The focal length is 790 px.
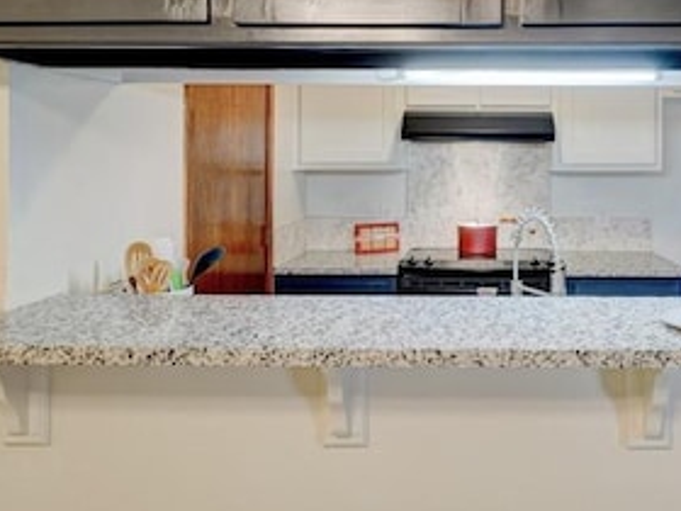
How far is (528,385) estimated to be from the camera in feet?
5.12

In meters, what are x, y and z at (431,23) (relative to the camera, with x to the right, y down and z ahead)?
(0.14, -0.37, 1.22)

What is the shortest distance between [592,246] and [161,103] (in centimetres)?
276

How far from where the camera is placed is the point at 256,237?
3.58m

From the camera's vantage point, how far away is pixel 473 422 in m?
1.59

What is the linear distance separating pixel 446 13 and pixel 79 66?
793mm

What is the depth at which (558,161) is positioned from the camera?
3911 millimetres

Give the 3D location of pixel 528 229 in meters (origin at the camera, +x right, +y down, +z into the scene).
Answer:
(1.03, -0.14, 4.21)

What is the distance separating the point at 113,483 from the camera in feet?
5.64

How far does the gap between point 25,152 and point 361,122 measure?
252 cm

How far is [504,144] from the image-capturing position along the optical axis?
4209mm

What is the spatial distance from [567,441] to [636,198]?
116 inches

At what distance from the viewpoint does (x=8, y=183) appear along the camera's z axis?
5.27ft

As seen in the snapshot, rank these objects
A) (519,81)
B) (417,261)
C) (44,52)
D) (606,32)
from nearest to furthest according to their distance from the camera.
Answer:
1. (606,32)
2. (44,52)
3. (519,81)
4. (417,261)

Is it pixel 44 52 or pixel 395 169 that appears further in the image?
pixel 395 169

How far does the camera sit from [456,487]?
1608 millimetres

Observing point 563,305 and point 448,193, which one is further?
point 448,193

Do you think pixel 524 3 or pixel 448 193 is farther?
pixel 448 193

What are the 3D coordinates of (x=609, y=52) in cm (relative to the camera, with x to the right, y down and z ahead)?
(45, -34, 125)

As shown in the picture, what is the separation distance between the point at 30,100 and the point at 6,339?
491 mm

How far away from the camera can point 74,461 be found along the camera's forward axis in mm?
1723

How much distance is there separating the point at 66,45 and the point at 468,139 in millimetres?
2791

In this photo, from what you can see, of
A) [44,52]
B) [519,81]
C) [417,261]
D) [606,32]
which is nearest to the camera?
[606,32]
